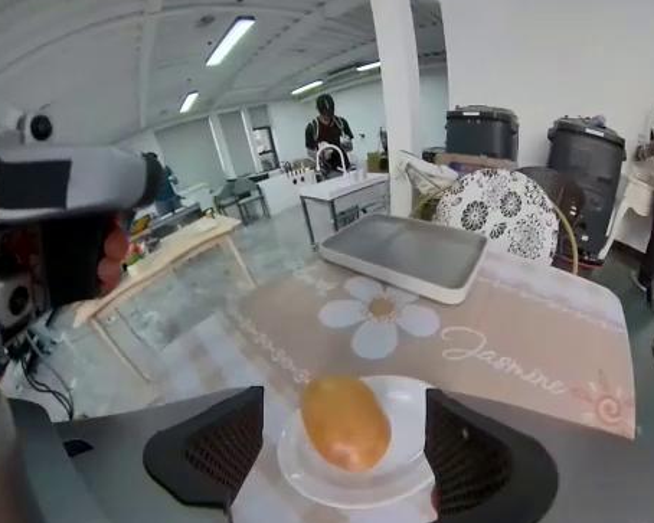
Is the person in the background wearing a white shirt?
No, the person is wearing a black shirt.
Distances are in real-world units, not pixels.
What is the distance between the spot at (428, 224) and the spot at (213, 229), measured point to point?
approximately 60.5 in
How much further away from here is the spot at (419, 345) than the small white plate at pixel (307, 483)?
approximately 4.6 in
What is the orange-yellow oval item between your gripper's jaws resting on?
A white plate.
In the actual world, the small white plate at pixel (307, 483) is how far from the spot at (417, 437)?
approximately 4.4 in
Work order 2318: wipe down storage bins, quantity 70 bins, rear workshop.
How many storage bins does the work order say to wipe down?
The work order says to wipe down 70 bins.
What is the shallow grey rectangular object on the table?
A tray.
